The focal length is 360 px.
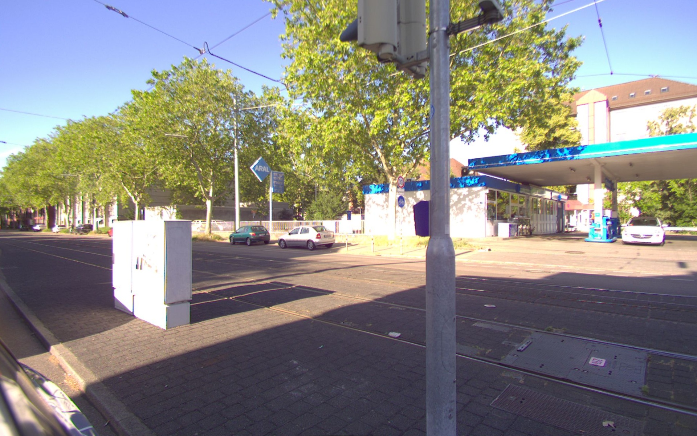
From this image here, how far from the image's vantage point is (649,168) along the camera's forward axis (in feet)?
77.4

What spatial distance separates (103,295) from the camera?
23.0 feet

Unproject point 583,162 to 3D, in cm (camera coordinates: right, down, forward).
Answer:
(1392, -305, 2099)

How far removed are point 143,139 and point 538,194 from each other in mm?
33628

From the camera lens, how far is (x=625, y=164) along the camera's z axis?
21.6 m

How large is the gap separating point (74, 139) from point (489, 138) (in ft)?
173

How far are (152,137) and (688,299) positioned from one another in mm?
33196

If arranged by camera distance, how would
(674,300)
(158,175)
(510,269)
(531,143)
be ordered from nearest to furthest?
(674,300) → (510,269) → (158,175) → (531,143)

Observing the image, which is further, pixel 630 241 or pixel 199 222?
pixel 199 222

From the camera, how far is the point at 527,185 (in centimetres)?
3070

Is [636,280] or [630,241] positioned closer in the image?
[636,280]

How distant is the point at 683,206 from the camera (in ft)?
121

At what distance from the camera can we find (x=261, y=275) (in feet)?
31.0

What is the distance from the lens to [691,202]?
119 feet

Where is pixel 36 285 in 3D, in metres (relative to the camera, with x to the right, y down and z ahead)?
(-7.19, 1.55, 8.49)

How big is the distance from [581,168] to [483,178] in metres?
6.73

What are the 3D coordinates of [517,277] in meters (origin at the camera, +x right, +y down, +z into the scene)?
(4.31, 1.46, 8.98)

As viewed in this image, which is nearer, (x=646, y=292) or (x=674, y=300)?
(x=674, y=300)

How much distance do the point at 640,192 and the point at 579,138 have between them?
378 inches

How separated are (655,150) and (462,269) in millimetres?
13607

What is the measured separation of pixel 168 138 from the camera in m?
29.4

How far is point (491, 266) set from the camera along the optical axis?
41.3 feet

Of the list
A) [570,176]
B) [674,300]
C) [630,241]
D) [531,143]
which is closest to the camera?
[674,300]
